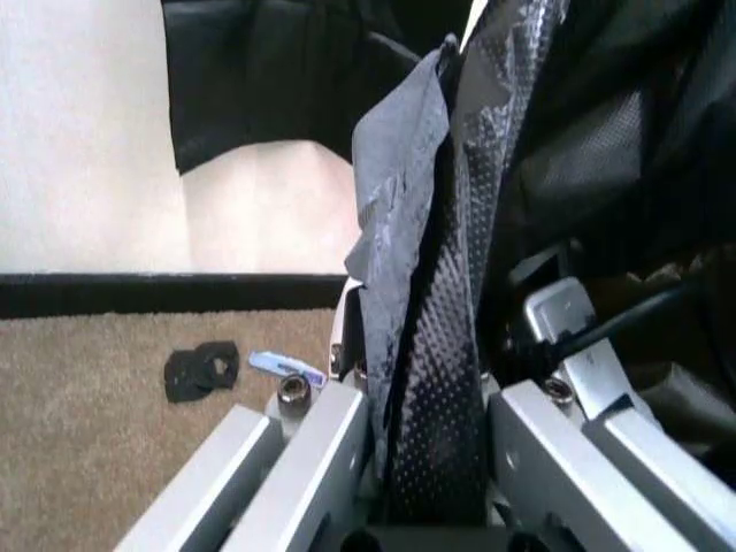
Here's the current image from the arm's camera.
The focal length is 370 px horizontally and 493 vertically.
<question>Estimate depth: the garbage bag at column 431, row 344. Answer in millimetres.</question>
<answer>~85 millimeters.</answer>
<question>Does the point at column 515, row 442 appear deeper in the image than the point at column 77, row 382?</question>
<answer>No.</answer>
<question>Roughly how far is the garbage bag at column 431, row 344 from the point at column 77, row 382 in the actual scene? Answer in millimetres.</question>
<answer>~488 millimeters.</answer>
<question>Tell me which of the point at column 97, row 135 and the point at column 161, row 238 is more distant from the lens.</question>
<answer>The point at column 161, row 238.</answer>
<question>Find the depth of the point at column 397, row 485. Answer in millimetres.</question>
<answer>~89 millimeters.</answer>
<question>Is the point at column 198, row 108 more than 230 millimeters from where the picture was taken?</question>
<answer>Yes.</answer>
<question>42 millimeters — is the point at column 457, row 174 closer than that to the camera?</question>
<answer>No.</answer>
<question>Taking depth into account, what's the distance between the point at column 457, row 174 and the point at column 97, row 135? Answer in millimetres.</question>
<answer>~420 millimeters.</answer>
